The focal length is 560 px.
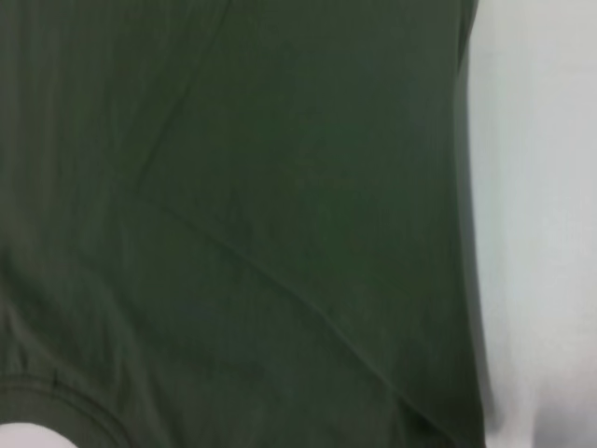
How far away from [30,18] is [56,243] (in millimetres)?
139

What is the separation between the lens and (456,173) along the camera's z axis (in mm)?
217

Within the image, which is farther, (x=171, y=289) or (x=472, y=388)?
(x=171, y=289)

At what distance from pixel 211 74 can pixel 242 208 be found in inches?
2.70

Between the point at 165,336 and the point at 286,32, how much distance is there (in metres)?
0.156

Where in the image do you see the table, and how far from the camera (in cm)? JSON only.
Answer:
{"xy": [541, 233], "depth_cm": 20.4}

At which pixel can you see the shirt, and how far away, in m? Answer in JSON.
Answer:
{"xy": [233, 187], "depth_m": 0.265}

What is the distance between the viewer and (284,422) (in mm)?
247

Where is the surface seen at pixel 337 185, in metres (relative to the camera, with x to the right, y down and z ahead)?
(0.014, -0.017, 0.239)

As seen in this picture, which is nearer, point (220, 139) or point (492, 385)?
point (492, 385)

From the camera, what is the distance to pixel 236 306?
0.260 meters

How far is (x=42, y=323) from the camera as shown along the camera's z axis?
32.1cm

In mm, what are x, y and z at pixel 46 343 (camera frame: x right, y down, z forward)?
(-144, 66, 319)

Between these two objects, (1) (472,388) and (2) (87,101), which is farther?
(2) (87,101)

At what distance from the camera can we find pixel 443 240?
0.218m

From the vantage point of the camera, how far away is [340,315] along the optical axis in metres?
0.236

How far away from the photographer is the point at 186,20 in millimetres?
284

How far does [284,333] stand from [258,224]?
50 millimetres

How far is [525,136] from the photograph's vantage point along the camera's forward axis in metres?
0.207
